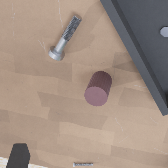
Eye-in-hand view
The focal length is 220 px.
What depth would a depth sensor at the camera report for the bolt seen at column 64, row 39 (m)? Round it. 0.19 m.
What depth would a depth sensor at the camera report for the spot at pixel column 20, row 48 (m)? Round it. 0.21 m.
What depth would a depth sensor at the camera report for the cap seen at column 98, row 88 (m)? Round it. 0.18 m.
